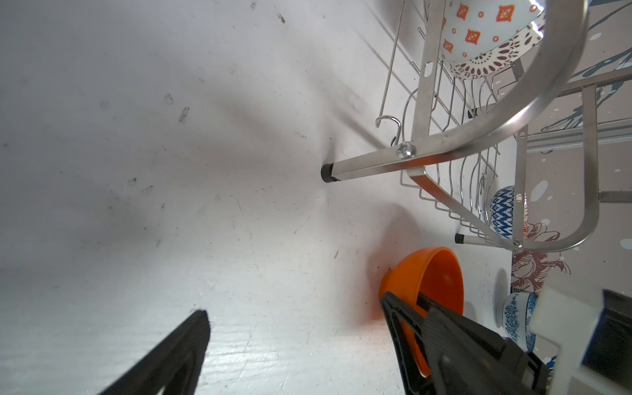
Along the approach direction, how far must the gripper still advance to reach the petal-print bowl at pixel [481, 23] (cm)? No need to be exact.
Close to 15 centimetres.

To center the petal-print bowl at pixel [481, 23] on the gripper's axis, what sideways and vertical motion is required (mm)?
It's 134 millimetres right and 121 millimetres up in the gripper's frame.

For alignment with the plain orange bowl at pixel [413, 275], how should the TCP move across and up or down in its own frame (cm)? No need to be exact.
You'd move 9 centimetres right and 7 centimetres down.

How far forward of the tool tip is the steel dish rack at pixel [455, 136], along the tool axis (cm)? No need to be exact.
Around 5 centimetres forward.

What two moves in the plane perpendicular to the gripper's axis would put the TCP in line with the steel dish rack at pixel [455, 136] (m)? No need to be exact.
To line the gripper up with the steel dish rack at pixel [455, 136] in its own frame, it should move 0.07 metres right and 0.06 metres up.

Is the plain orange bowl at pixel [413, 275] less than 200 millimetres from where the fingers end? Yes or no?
Yes

